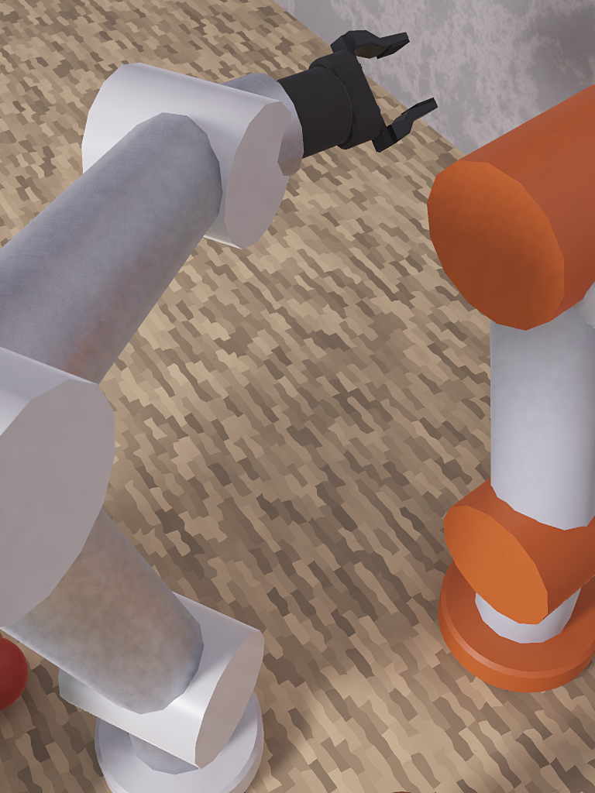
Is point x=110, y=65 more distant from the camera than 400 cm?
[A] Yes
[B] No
[B] No
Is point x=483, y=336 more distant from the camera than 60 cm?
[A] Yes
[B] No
[A] Yes
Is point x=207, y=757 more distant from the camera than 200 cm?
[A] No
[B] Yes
[A] No
